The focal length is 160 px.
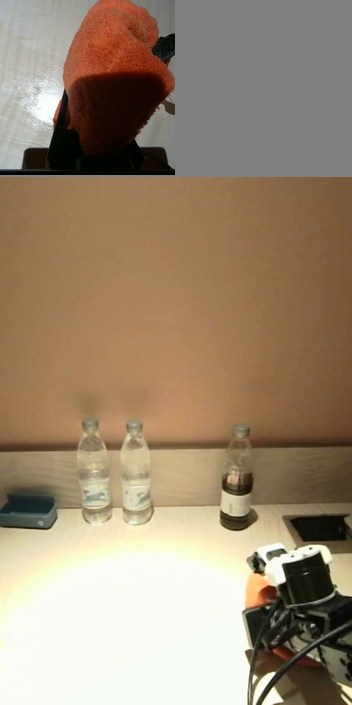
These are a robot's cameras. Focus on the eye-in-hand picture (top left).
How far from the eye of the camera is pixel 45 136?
4.78 inches

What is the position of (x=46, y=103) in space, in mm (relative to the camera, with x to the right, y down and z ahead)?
(-34, 13, 126)

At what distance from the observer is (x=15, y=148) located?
118 millimetres

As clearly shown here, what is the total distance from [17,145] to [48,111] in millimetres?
36

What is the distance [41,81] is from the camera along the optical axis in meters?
0.129

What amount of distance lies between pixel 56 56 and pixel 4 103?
0.059 m

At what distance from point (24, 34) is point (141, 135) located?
0.134 m

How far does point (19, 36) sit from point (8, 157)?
0.101 m

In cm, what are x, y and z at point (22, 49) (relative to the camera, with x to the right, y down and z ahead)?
(-5.7, -3.3, 13.3)

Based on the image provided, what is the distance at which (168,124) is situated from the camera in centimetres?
13.6

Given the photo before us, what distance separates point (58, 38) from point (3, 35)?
0.049m

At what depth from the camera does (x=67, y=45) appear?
138 mm

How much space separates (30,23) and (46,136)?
10.0 cm

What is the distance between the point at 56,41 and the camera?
5.39 inches

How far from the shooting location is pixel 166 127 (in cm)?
13.5

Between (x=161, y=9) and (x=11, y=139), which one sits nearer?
(x=11, y=139)

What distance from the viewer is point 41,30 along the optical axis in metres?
0.137

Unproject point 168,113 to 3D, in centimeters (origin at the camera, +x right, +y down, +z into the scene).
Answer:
(6.8, 2.2, 13.8)

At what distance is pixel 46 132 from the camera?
4.80 inches
